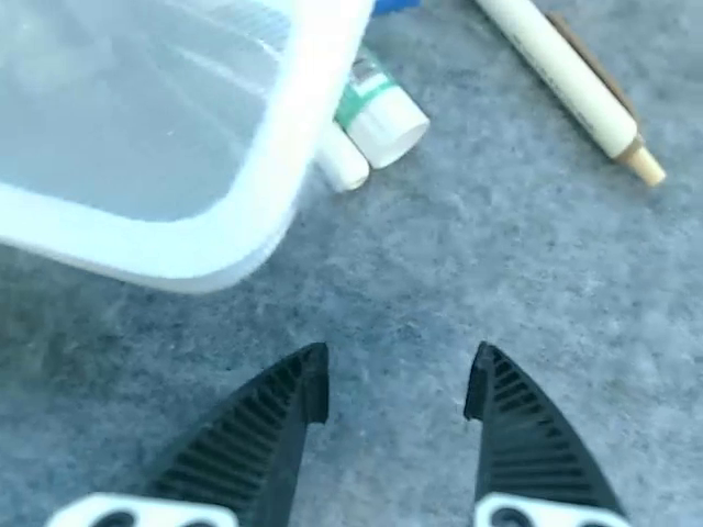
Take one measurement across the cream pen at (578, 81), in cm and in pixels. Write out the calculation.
Physical span ≈ 1.5 cm
Opposite edges: (558, 99), (599, 65)
Span in pixels = √((599 - 558)² + (99 - 65)²) = 53 px
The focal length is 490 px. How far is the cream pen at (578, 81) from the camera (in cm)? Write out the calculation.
Depth = focal length × physical span / span in pixels = 490 × 1.5 / 53 = 13.9 cm
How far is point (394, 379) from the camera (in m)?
0.134
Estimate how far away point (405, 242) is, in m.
0.139
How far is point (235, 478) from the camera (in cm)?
8.4
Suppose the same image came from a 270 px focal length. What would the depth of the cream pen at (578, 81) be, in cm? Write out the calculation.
Depth = focal length × physical span / span in pixels = 270 × 1.5 / 53 = 7.6 cm
